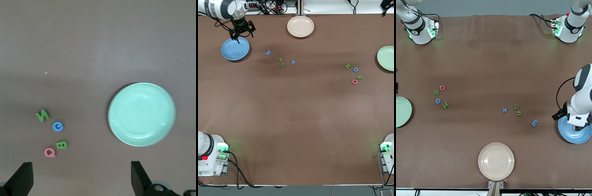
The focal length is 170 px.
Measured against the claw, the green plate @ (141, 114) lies right.
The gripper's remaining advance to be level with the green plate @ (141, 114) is 35.7 cm.
